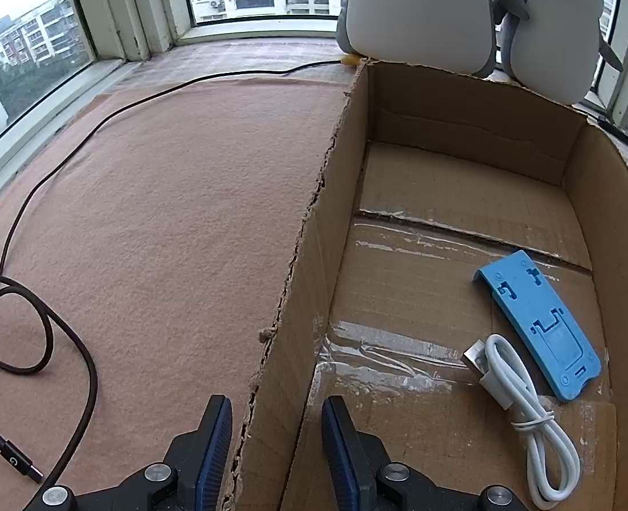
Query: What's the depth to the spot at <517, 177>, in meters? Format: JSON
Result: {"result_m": 0.219}
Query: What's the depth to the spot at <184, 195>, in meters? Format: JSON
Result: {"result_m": 0.211}
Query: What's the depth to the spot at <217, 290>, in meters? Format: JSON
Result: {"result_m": 0.164}
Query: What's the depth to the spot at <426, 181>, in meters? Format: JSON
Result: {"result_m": 0.209}
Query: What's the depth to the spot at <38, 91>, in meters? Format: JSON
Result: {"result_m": 0.315}
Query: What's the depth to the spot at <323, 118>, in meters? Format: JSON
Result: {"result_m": 0.267}
